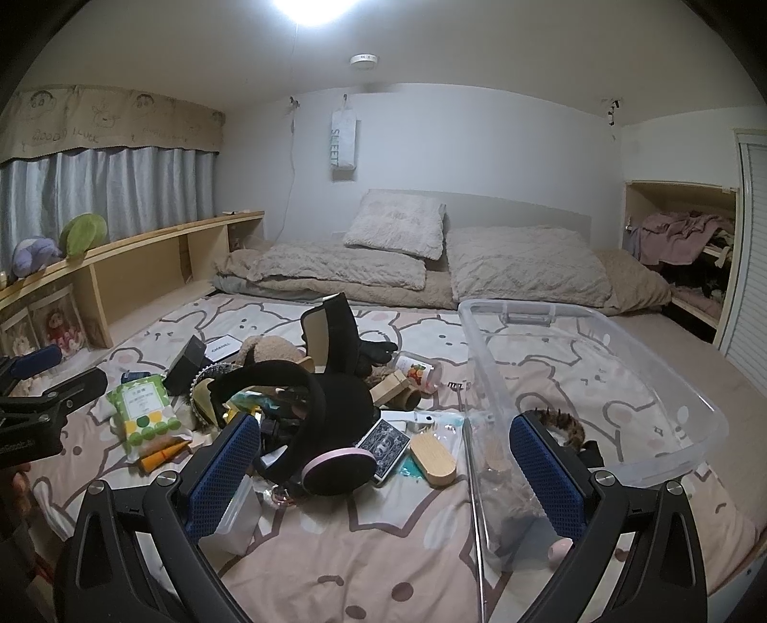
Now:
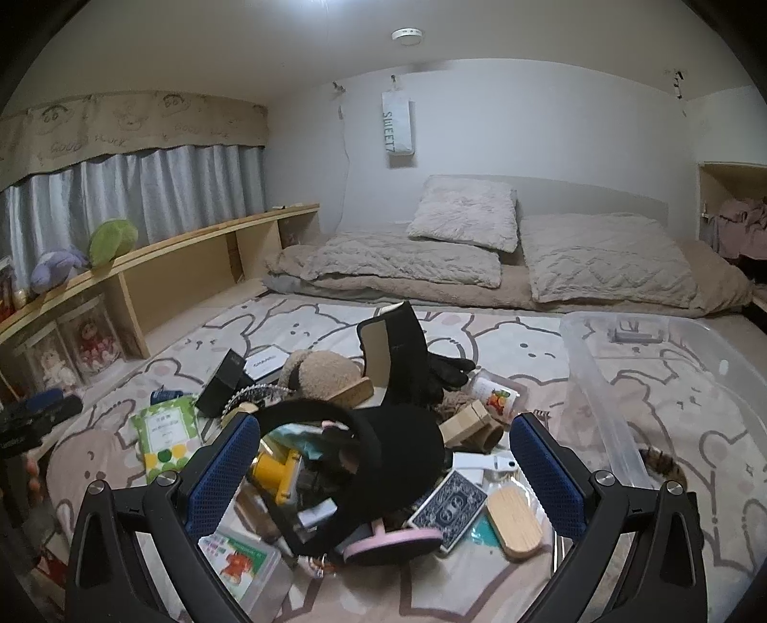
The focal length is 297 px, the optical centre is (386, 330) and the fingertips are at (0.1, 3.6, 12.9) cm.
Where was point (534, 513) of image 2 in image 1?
[450, 452]
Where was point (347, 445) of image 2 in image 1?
[296, 403]
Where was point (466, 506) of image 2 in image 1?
[393, 446]
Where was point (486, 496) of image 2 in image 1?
[408, 439]
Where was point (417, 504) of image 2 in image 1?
[354, 443]
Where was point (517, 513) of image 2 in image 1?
[436, 452]
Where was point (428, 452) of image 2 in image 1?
[361, 408]
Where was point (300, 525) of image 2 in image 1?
[263, 466]
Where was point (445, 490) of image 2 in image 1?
[375, 433]
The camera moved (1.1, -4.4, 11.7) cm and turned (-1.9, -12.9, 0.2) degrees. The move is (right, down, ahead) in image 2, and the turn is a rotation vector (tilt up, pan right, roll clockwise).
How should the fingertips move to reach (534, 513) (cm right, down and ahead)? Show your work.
In image 1: (450, 452)
Lens distortion: too large to triangulate
Estimated depth ≈ 25.3 cm
Right of the camera ≈ 16.5 cm
Down from the camera ≈ 20.4 cm
Offset = (right, down, depth) − fingertips = (16.5, 20.4, 25.3) − (0.1, 3.6, 12.9) = (16.4, 16.8, 12.4) cm
Between the fingers? no
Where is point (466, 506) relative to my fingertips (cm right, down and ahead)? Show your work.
In image 1: (393, 446)
Lens distortion: too large to triangulate
Estimated depth ≈ 28.2 cm
Right of the camera ≈ 9.0 cm
Down from the camera ≈ 19.8 cm
Offset = (right, down, depth) − fingertips = (9.0, 19.8, 28.2) − (0.1, 3.6, 12.9) = (8.9, 16.2, 15.3) cm
Between the fingers? no
